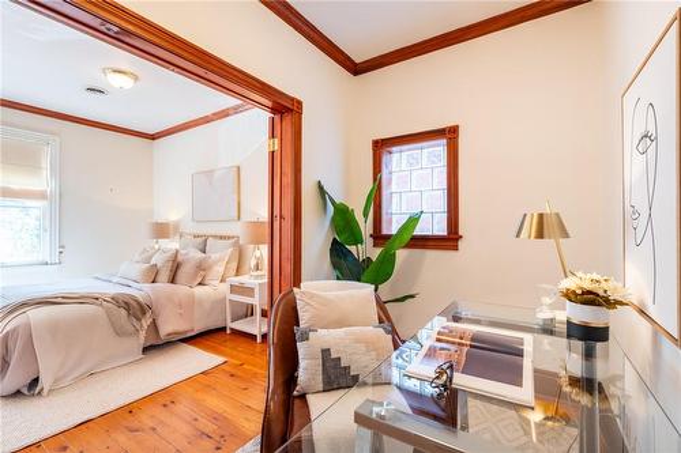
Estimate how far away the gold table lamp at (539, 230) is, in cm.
150.9
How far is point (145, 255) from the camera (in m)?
3.822
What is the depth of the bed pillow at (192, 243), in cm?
417.4
